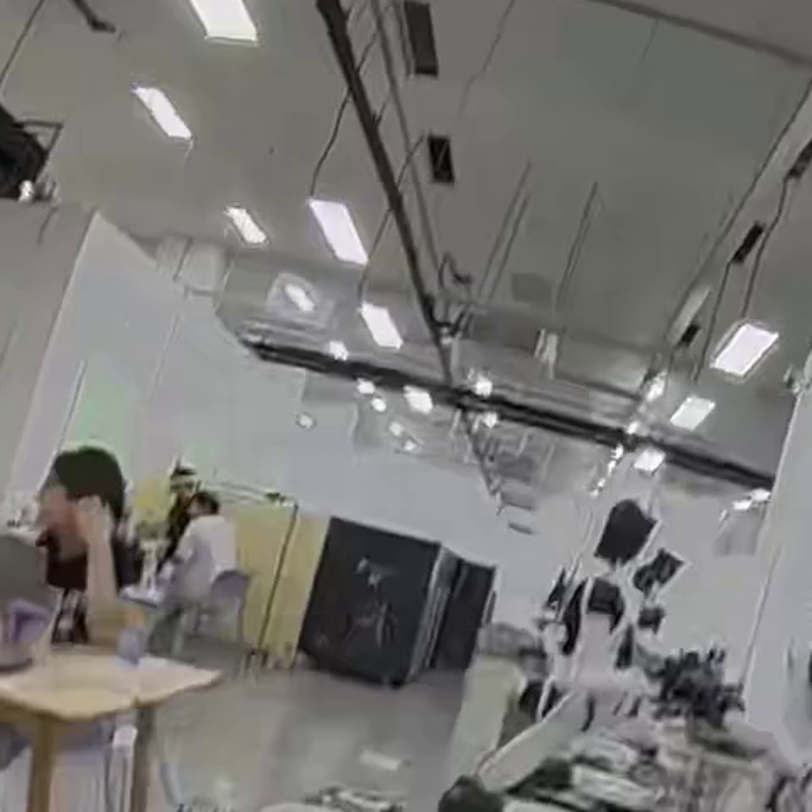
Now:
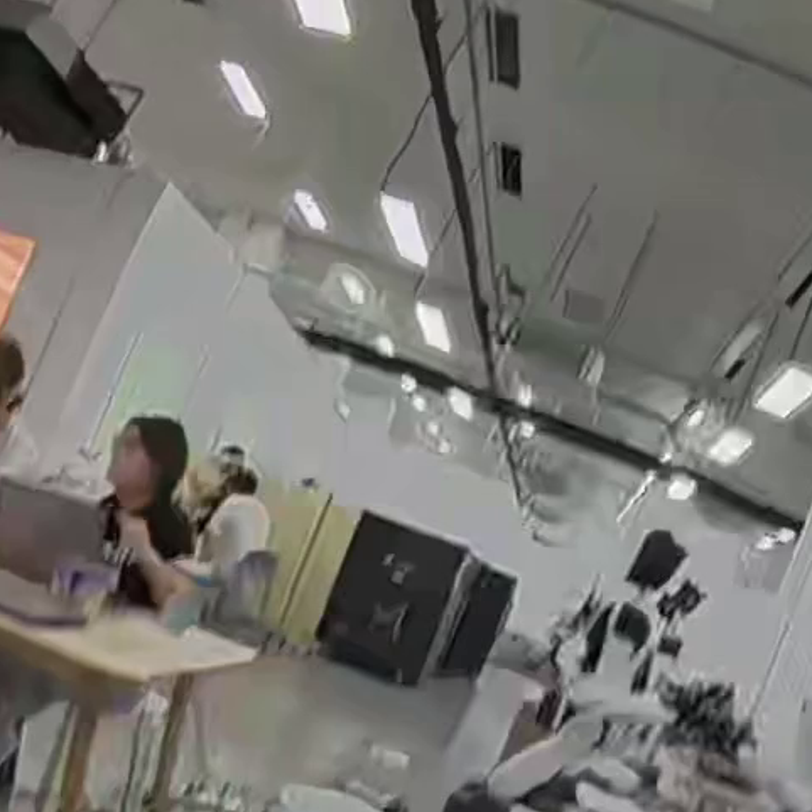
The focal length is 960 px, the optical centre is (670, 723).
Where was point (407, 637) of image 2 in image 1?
[390, 639]
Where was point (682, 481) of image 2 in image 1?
[650, 452]
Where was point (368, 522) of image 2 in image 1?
[338, 529]
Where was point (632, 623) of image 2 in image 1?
[606, 599]
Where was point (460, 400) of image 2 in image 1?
[418, 397]
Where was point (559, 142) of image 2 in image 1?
[487, 127]
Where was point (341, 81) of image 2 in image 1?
[258, 90]
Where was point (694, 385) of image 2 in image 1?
[651, 354]
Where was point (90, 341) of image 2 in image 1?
[35, 382]
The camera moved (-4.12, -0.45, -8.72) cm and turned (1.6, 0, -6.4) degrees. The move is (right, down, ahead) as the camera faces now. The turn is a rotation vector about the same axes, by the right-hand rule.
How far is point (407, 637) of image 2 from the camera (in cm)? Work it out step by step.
Same point in image 1: (390, 639)
Lens distortion: too large to triangulate
Depth ≈ 785.3 cm
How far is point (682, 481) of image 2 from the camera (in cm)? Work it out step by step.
Same point in image 1: (650, 452)
Lens distortion: small
Without the rotation = (650, 452) rotated by (-1.6, 0, 6.4) degrees = (679, 480)
Shift in x = 679 − 682 = -3 px, too small to triangulate
Depth ≈ 812.5 cm
